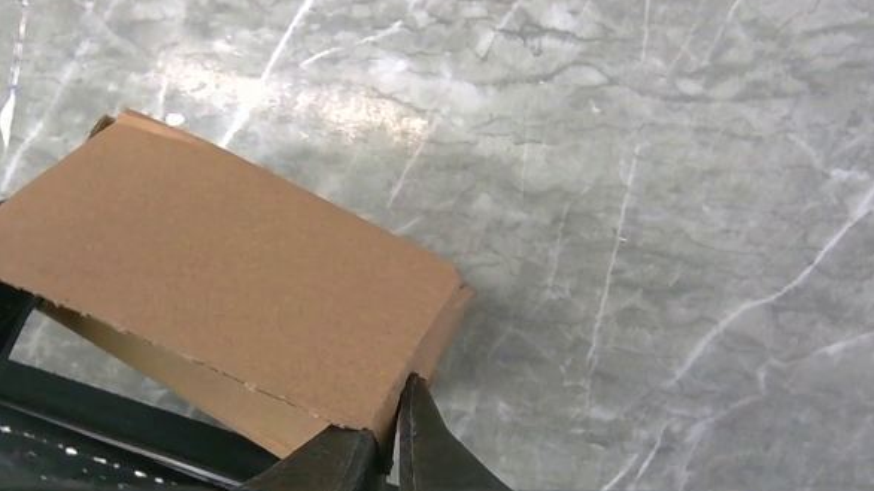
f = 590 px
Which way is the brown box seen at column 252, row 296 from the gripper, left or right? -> Easy: left.
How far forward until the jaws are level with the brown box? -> 0.8 cm from the fingertips.
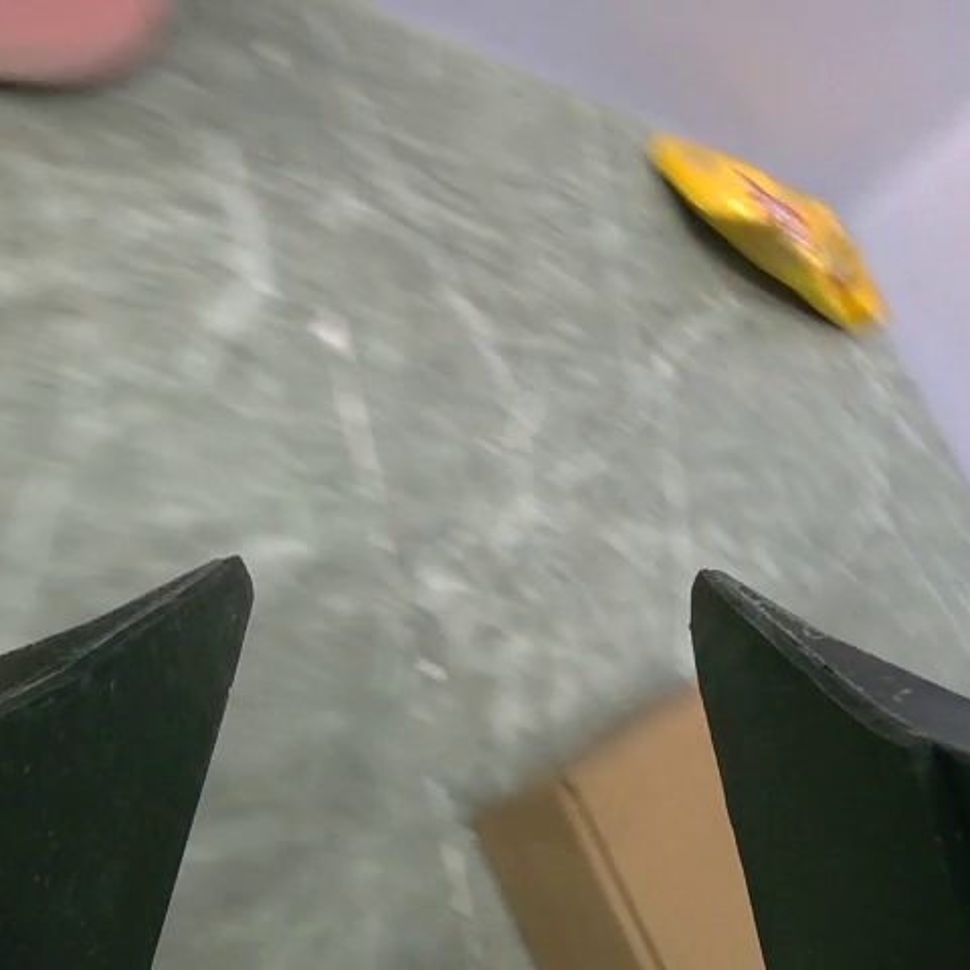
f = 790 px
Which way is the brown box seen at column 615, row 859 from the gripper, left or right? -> Easy: right.
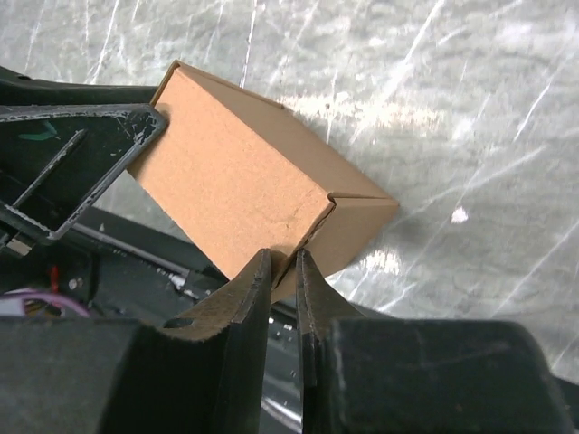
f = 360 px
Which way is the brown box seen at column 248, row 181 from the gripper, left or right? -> Easy: left.
